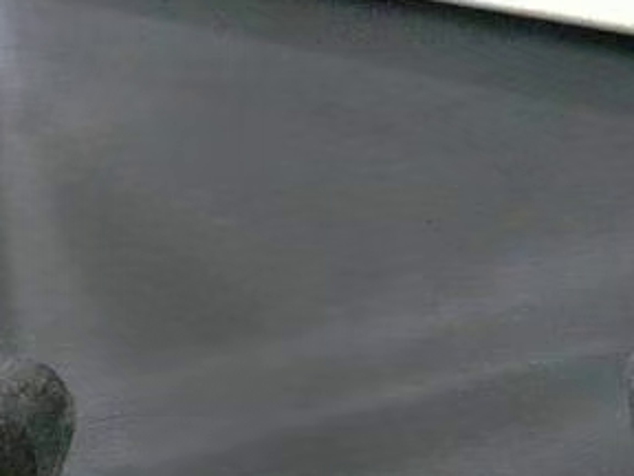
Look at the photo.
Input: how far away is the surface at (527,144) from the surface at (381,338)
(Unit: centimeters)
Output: 5.2 centimetres
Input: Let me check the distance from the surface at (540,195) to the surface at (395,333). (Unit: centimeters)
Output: 4.1 centimetres
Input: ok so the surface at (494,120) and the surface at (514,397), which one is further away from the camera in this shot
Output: the surface at (494,120)
